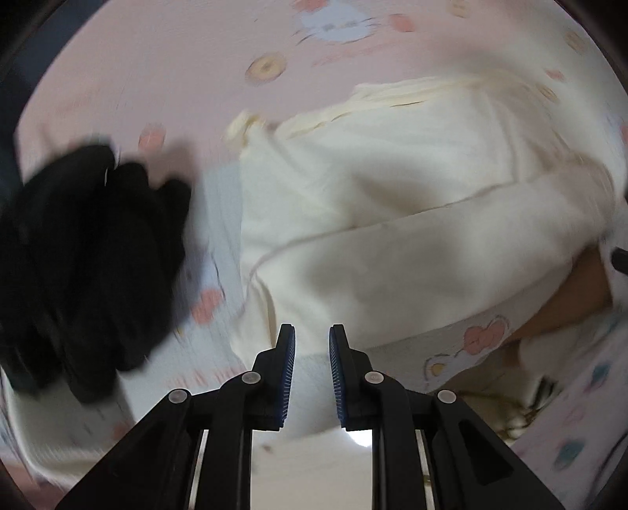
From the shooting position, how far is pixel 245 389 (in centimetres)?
7.1

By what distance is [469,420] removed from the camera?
0.169 feet

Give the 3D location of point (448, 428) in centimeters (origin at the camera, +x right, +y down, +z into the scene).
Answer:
(4.0, 4.9, 5.0)

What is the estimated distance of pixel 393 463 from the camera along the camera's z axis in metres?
0.04

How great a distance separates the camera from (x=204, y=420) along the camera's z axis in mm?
60

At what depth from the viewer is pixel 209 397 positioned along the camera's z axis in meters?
0.07

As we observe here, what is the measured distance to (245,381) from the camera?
0.245ft

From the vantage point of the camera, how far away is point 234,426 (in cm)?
5.4

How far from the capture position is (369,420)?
2.56 inches

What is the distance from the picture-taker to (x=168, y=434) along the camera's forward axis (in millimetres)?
46
